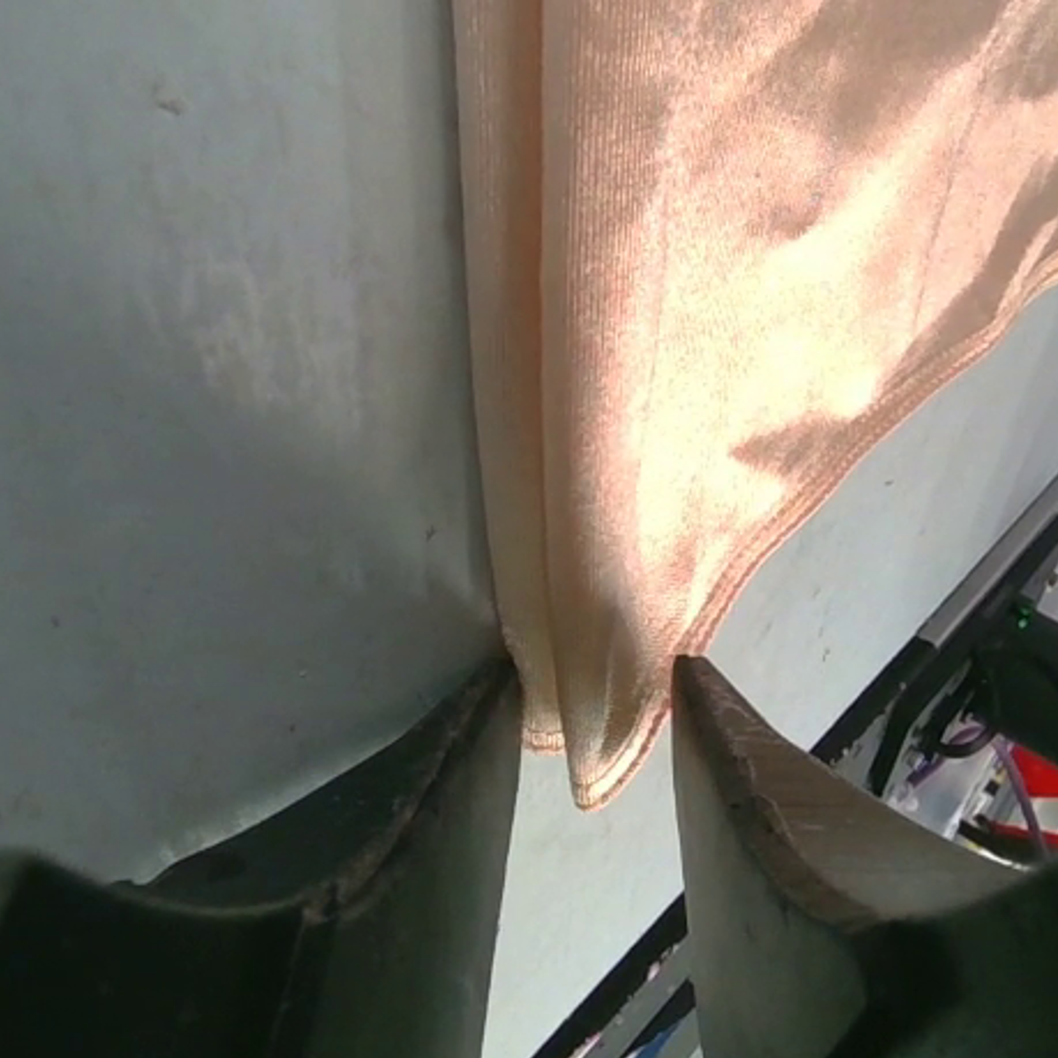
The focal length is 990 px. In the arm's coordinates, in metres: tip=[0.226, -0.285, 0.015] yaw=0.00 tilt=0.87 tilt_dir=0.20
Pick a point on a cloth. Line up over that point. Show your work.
Cloth: at (787, 183)
Spot straight below the gripper: (575, 675)
Error right in the picture ≈ 0.053 m
Error up in the picture ≈ 0.058 m
Picture right, in the arm's axes = (cos(yaw), sin(yaw)) = (cos(0.00), sin(0.00)) = (1.000, 0.000)
Picture up, in the arm's axes = (-sin(yaw), cos(yaw)) = (0.000, 1.000)
Move = error right × picture right + error up × picture up = 0.053 × (1.000, 0.000) + 0.058 × (0.000, 1.000) = (0.053, 0.058) m
Target = tip + move = (0.226, -0.285) + (0.053, 0.058) = (0.279, -0.227) m
Distance to move = √(0.053² + 0.058²) = 0.079 m
Lined up already (within 0.02 m)? 0.079 ≥ 0.02, so no
